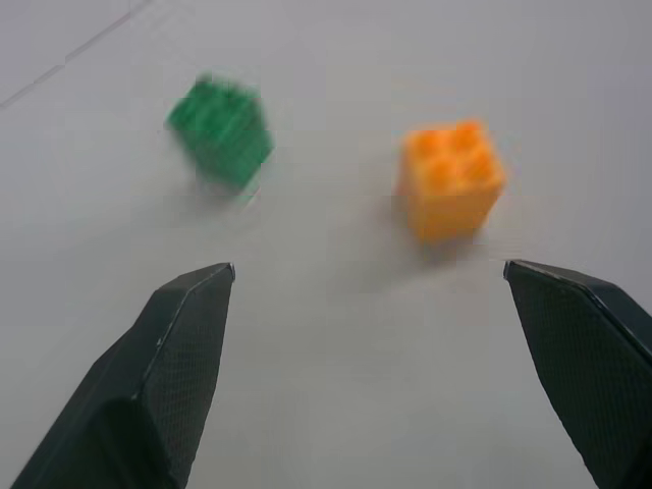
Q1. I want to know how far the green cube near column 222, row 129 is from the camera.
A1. 6.6 in

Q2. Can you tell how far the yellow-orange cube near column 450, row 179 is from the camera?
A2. 5.9 in

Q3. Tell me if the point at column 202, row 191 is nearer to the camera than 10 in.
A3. yep

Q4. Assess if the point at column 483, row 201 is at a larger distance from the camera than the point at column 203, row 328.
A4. yep

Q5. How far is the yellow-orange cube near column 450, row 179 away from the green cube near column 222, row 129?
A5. 3.7 in

